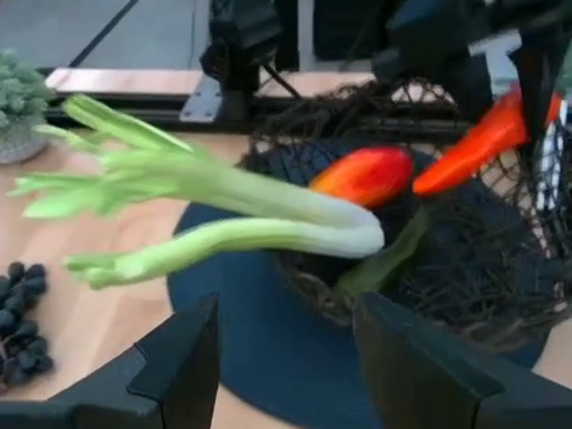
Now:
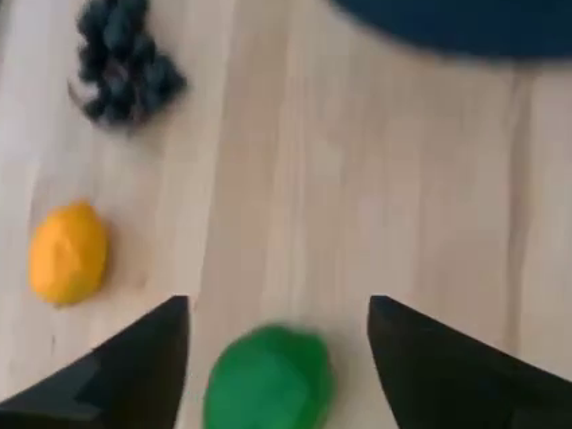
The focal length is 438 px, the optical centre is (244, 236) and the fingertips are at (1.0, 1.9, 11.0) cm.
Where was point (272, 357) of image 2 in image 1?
out of view
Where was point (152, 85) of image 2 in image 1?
[21, 366]
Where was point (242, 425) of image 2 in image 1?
out of view
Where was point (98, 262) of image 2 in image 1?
out of view
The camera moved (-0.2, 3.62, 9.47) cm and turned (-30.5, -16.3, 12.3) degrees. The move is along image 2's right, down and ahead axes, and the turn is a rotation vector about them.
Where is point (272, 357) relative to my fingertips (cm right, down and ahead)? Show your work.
Same point in image 1: out of view, so can't triangulate
Depth by eye ≈ 21.9 cm
Right of the camera = (x - centre x) * depth / focal length = (272 - 244) * 21.9 / 438 = 1.4 cm
Down from the camera = (y - centre y) * depth / focal length = (357 - 236) * 21.9 / 438 = 6.0 cm
Offset = (right, down, depth) - fingertips = (1.4, 6.0, 21.9) - (1.0, 1.9, 11.0) = (0.4, 4.1, 10.9) cm
Would the fingertips close on that exact spot? no
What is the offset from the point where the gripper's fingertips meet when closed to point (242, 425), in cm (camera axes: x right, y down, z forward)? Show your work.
Same point in image 1: out of view, so can't triangulate
Depth by eye ≈ 22.5 cm
Right of the camera = (x - centre x) * depth / focal length = (242 - 244) * 22.5 / 438 = -0.1 cm
Down from the camera = (y - centre y) * depth / focal length = (425 - 236) * 22.5 / 438 = 9.7 cm
Offset = (right, down, depth) - fingertips = (-0.1, 9.7, 22.5) - (1.0, 1.9, 11.0) = (-1.1, 7.8, 11.5) cm
Would the fingertips close on that exact spot? no
